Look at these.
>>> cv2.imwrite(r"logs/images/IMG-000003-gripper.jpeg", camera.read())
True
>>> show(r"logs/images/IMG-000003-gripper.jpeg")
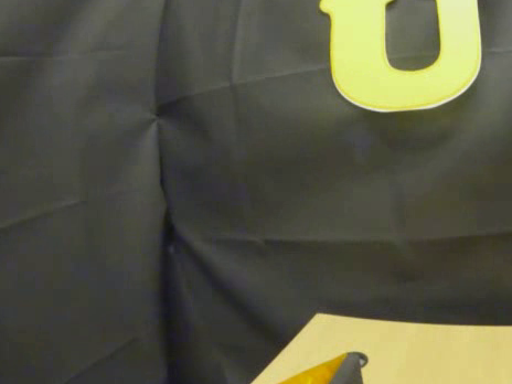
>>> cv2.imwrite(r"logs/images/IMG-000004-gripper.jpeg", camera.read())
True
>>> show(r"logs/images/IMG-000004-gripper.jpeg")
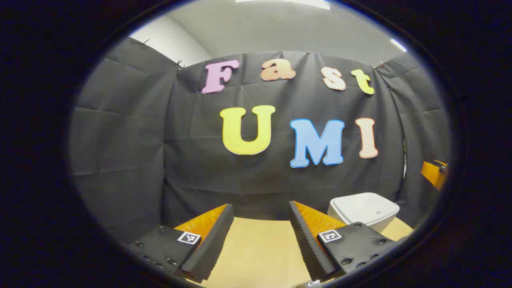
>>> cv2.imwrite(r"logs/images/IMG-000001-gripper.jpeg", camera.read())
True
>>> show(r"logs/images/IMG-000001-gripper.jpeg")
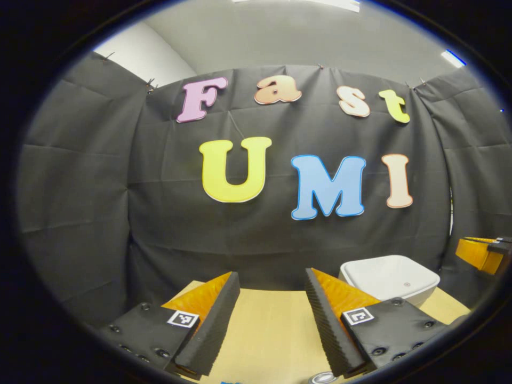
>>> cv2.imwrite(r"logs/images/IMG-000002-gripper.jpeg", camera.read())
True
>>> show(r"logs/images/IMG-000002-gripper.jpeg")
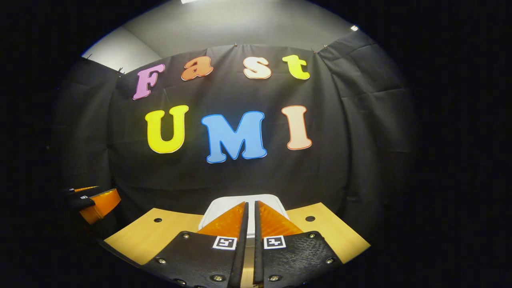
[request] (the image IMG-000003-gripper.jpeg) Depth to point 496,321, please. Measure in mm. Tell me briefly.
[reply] Roughly 546 mm.
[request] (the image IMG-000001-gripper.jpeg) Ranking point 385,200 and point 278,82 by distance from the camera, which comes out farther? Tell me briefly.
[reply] Farther: point 278,82
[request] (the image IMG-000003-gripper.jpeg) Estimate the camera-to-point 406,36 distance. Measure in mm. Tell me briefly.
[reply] Roughly 571 mm.
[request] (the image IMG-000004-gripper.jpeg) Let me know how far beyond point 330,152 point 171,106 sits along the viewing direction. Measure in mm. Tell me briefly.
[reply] Just about 171 mm.
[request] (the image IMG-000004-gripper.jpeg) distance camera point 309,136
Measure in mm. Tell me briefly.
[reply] Point 309,136 sits about 642 mm away.
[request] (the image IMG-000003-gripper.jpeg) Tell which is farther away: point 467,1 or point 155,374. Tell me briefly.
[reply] Point 155,374 is further away.
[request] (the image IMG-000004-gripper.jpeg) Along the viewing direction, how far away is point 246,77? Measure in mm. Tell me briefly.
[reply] Maybe 700 mm.
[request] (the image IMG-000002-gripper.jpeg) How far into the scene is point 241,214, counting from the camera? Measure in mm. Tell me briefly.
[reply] Point 241,214 sits about 112 mm away.
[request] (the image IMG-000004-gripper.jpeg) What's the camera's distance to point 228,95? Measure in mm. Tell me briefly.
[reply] It's roughly 716 mm from the lens.
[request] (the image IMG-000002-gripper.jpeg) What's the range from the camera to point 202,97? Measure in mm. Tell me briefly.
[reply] Somewhere near 652 mm.
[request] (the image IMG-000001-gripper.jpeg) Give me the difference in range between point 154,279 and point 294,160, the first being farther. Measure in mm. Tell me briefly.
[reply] by 122 mm
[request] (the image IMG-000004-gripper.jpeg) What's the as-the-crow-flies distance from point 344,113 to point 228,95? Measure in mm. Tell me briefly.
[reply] approx 732 mm
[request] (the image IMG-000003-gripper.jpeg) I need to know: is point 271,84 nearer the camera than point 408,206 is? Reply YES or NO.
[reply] NO
